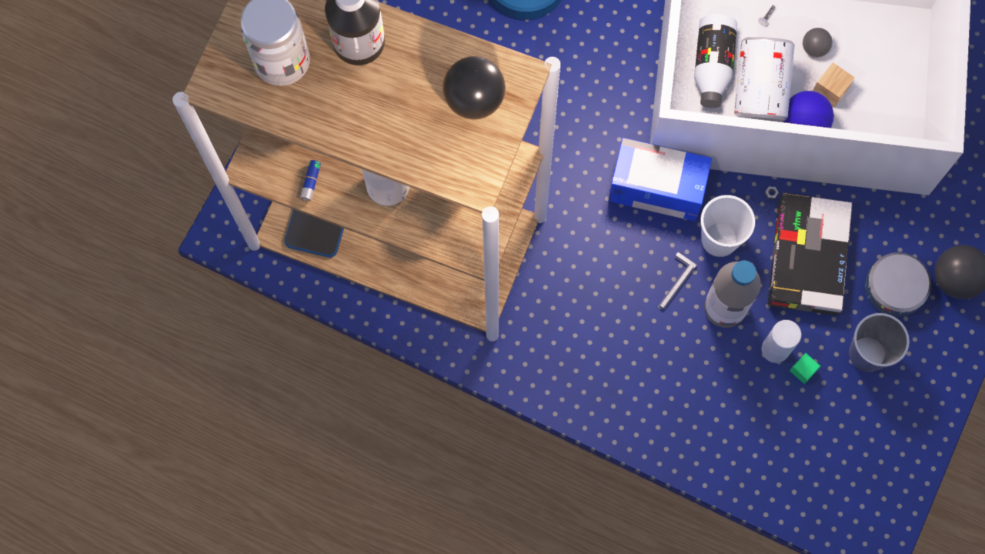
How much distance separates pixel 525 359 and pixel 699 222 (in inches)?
12.48

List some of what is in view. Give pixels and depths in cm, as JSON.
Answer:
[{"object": "cup", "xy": [726, 225], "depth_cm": 219.4}]

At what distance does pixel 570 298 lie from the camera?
216.9 cm

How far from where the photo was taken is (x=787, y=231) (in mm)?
2161

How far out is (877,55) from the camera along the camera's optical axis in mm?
2266

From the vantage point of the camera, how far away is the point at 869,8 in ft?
7.503

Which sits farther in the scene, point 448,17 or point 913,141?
point 448,17

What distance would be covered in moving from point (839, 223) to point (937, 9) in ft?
1.173

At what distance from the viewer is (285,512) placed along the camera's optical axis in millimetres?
2926

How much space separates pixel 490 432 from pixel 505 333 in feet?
2.754

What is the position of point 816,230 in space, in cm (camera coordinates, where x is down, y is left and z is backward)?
(-6.5, -44.8, -216.1)

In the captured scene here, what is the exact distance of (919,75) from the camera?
225.7 centimetres

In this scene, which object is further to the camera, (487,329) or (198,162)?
(198,162)

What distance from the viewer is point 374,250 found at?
2.181 m

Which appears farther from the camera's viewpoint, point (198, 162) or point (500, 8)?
point (198, 162)

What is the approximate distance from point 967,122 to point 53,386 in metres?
1.756

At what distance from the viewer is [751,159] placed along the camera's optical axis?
216.6cm

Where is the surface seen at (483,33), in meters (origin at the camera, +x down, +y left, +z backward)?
(-0.356, 0.013, -2.282)
